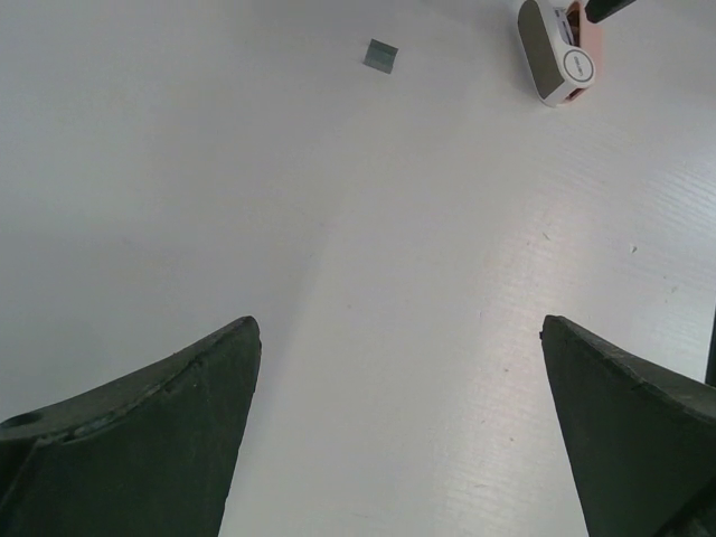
Quick check: how far is pixel (453,24) from pixel (21,60)? (in centimeters) Leave out the unit.
Answer: 23
Quick check: how far is pixel (65,424) from pixel (39,163)? (in centimeters) Leave out the unit.
Answer: 21
Quick check: how far is pixel (320,461) from pixel (257,77)? (in centimeters) Leave out the unit.
Answer: 20
Say whether pixel (65,424) sits closer to the lens than pixel (257,77) does. Write 1 for yes and 0 for no.
Answer: 1
Compute the depth of pixel (453,24) in camera coordinates. (in centimeters) Leave out the unit.
Answer: 29
Pixel (629,172) is how far from the camera? (in centimeters) Leave out the unit.
Answer: 30
What's the distance to pixel (39,163) from the camera position? (in centimeters) Leave out the unit.
Answer: 24
